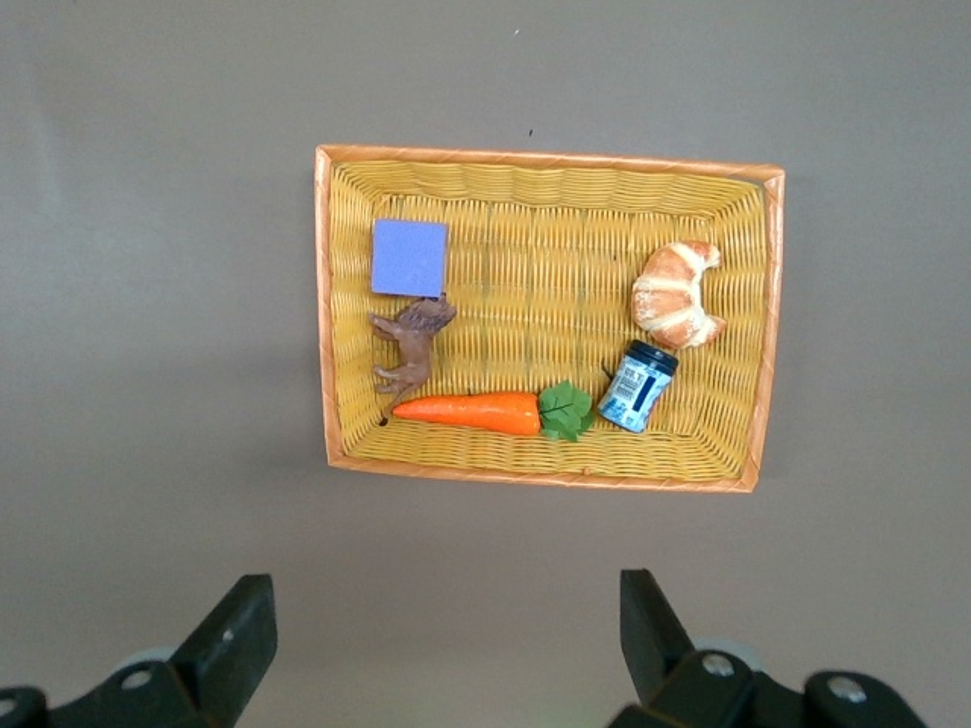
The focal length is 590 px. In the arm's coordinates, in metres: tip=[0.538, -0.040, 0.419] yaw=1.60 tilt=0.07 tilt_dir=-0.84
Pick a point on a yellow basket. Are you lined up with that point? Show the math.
Yellow basket: at (554, 234)
Where the gripper would land: (496, 359)
Gap right in the picture ≈ 0.055 m
Gap up in the picture ≈ 0.118 m
Picture right, in the arm's axes = (cos(yaw), sin(yaw)) = (cos(1.60), sin(1.60)) = (-0.029, 1.000)
Picture up, in the arm's axes = (-sin(yaw), cos(yaw)) = (-1.000, -0.029)
Move = gap right × picture right + gap up × picture up = 0.055 × (-0.029, 1.000) + 0.118 × (-1.000, -0.029) = (-0.120, 0.052) m
Target = tip + move = (0.538, -0.040) + (-0.120, 0.052) = (0.418, 0.012) m
Length of the move = √((-0.120)² + 0.052²) = 0.131 m
Lined up (within 0.02 m)? 0.131 ≥ 0.02, so no
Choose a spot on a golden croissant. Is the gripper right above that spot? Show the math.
Golden croissant: at (665, 304)
Where the gripper would land: (496, 359)
Gap right in the picture ≈ 0.150 m
Gap up in the picture ≈ 0.055 m
Picture right, in the arm's axes = (cos(yaw), sin(yaw)) = (cos(1.60), sin(1.60)) = (-0.029, 1.000)
Picture up, in the arm's axes = (-sin(yaw), cos(yaw)) = (-1.000, -0.029)
Move = gap right × picture right + gap up × picture up = 0.150 × (-0.029, 1.000) + 0.055 × (-1.000, -0.029) = (-0.059, 0.148) m
Target = tip + move = (0.538, -0.040) + (-0.059, 0.148) = (0.479, 0.108) m
Length of the move = √((-0.059)² + 0.148²) = 0.159 m
Lined up (within 0.02 m)? 0.159 ≥ 0.02, so no
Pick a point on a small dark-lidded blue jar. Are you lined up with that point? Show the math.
Small dark-lidded blue jar: at (645, 372)
Where the gripper would land: (496, 359)
Gap right in the picture ≈ 0.135 m
Gap up in the picture ≈ -0.007 m
Picture right, in the arm's axes = (cos(yaw), sin(yaw)) = (cos(1.60), sin(1.60)) = (-0.029, 1.000)
Picture up, in the arm's axes = (-sin(yaw), cos(yaw)) = (-1.000, -0.029)
Move = gap right × picture right + gap up × picture up = 0.135 × (-0.029, 1.000) + (-0.007) × (-1.000, -0.029) = (0.003, 0.135) m
Target = tip + move = (0.538, -0.040) + (0.003, 0.135) = (0.541, 0.095) m
Length of the move = √(0.003² + 0.135²) = 0.135 m
Lined up (within 0.02 m)? 0.135 ≥ 0.02, so no
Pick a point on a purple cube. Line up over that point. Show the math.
Purple cube: at (410, 249)
Where the gripper would land: (496, 359)
Gap right in the picture ≈ -0.069 m
Gap up in the picture ≈ 0.104 m
Picture right, in the arm's axes = (cos(yaw), sin(yaw)) = (cos(1.60), sin(1.60)) = (-0.029, 1.000)
Picture up, in the arm's axes = (-sin(yaw), cos(yaw)) = (-1.000, -0.029)
Move = gap right × picture right + gap up × picture up = -0.069 × (-0.029, 1.000) + 0.104 × (-1.000, -0.029) = (-0.102, -0.072) m
Target = tip + move = (0.538, -0.040) + (-0.102, -0.072) = (0.436, -0.112) m
Length of the move = √((-0.102)² + (-0.072)²) = 0.125 m
Already lined up (within 0.02 m)? 0.125 ≥ 0.02, so no
